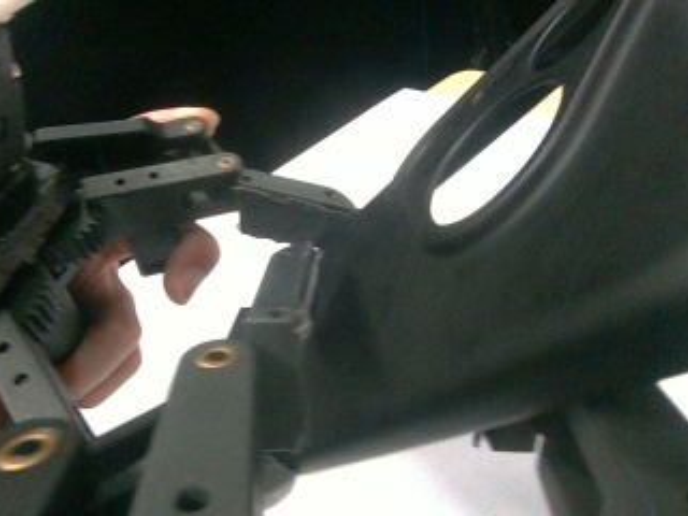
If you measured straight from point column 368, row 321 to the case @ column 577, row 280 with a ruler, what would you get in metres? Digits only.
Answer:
0.044
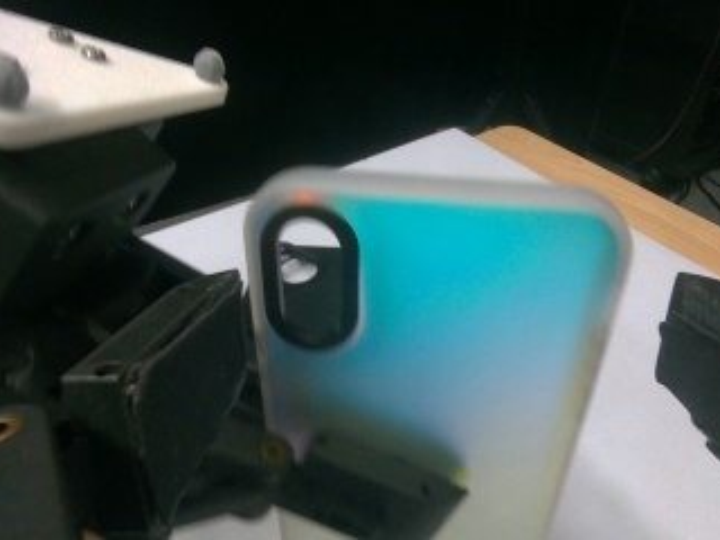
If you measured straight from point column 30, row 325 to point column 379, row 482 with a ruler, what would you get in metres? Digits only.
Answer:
0.086
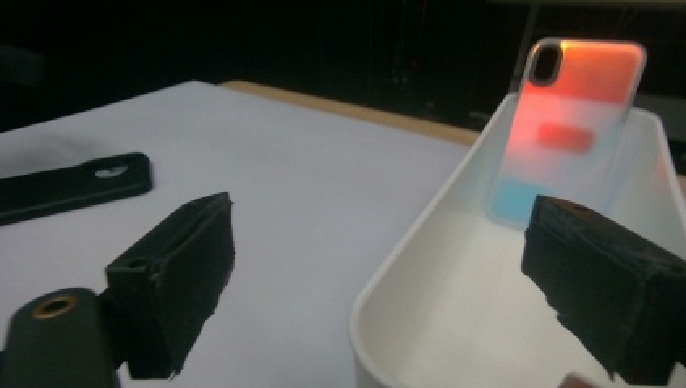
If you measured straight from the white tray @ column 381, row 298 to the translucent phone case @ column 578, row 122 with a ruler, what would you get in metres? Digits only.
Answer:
0.230
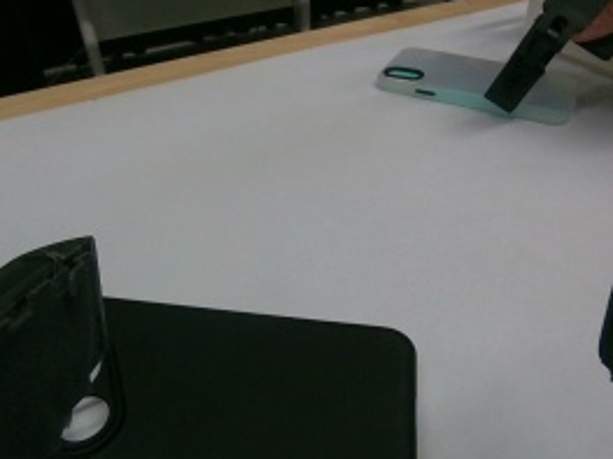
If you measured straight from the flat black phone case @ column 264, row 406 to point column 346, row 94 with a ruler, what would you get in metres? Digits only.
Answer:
0.284
